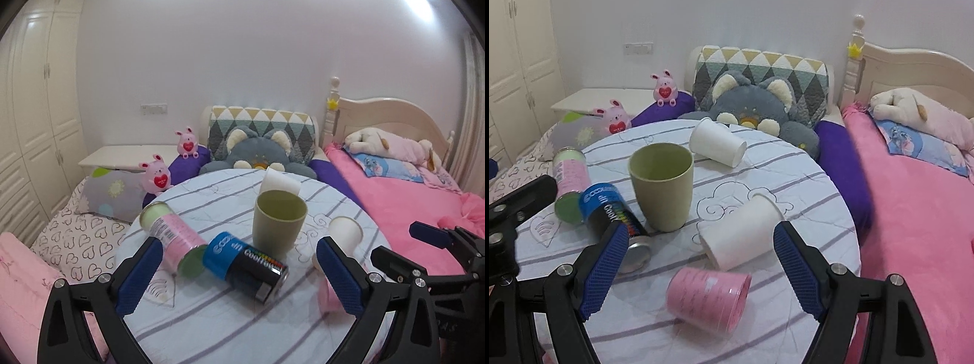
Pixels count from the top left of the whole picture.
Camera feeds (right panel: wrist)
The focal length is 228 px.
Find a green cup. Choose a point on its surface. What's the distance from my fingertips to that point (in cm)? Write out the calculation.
Where the fingertips would meet: pixel (701, 227), depth ≈ 12.9 cm
Green cup: pixel (663, 187), depth ≈ 24.2 cm
Ahead = object depth - fingertip depth = 24.2 - 12.9 = 11.3 cm
Right of the fingertips ≈ -4.0 cm
Down from the fingertips ≈ -1.2 cm
Distance = √(ahead² + right² + down²) = √(11.3² + (-4.0)² + (-1.2)²) = 12.0 cm
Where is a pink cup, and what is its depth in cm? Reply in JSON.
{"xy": [708, 299], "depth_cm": 17.0}
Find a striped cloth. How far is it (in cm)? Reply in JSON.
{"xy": [807, 192], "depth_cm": 34.7}
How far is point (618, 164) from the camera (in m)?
0.418
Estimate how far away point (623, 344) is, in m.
0.170
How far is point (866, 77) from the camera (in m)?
0.887
